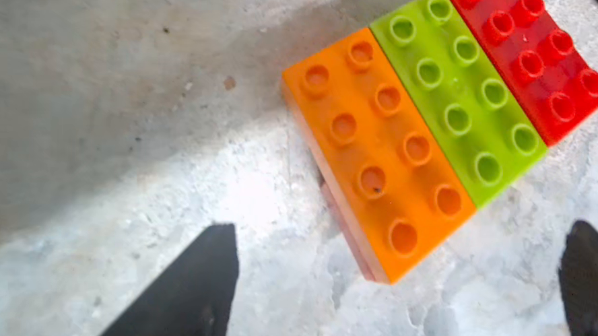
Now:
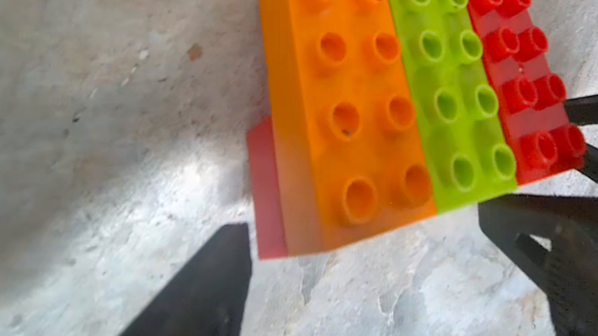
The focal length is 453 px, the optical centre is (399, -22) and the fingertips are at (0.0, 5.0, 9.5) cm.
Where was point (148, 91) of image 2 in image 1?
[193, 115]
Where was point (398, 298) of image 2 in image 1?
[427, 312]
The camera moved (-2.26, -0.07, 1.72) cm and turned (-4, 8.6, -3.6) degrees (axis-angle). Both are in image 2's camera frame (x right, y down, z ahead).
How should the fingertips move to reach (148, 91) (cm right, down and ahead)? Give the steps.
Match in image 1: (193, 115)
Lens distortion: small
Corrected for the turn = (193, 115) rotated by (4, -8.6, 3.6) degrees = (101, 75)
Disparity in x = 101 - 148 = -47 px
Pixels from centre = 101 - 399 = -298 px
Depth = (focal length * move right - pixels from centre * move ahead) / disparity = (453 * (-2.26) - (-298) * 1.72) / (-47) = (-1023.78 - (-512.56)) / (-47) = -511.22 / (-47) = 10.9 cm
Right of the camera ≈ -6.1 cm
Down from the camera ≈ 2.5 cm
From the fingertips = (right, down, depth) - fingertips = (-6.1, 2.5, 10.9) - (0.0, 5.0, 9.5) = (-6.1, -2.5, 1.4) cm
Would the fingertips close on that exact spot? no
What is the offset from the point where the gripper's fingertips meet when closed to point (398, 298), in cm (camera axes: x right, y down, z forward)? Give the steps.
Match in image 1: (427, 312)
Lens distortion: small
Corrected for the turn = (427, 312) rotated by (4, -8.6, 3.6) degrees = (340, 266)
Disparity in x = 340 - 398 = -58 px
Pixels from centre = 340 - 399 = -59 px
Depth = (focal length * move right - pixels from centre * move ahead) / disparity = (453 * (-2.26) - (-59) * 1.72) / (-58) = (-1023.78 - (-101.48)) / (-58) = -922.3 / (-58) = 15.9 cm
Right of the camera ≈ 0.0 cm
Down from the camera ≈ 10.5 cm
From the fingertips = (right, down, depth) - fingertips = (0.0, 10.5, 15.9) - (0.0, 5.0, 9.5) = (0.0, 5.5, 6.4) cm
Would the fingertips close on that exact spot? no
